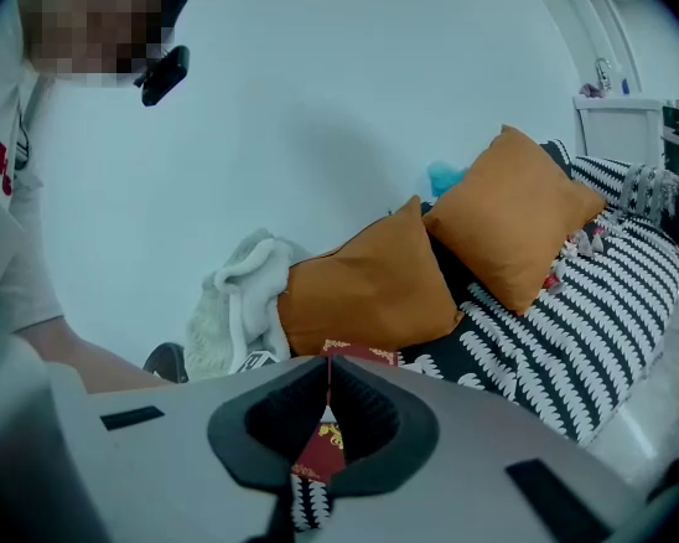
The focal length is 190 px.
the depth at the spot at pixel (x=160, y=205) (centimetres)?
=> 51.6cm
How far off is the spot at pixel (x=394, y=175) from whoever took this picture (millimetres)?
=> 565mm
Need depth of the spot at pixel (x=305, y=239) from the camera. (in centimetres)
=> 63.4cm
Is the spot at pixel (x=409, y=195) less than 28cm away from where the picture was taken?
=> No
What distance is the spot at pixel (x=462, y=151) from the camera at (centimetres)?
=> 53.9cm
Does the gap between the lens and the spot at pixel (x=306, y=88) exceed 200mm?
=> Yes
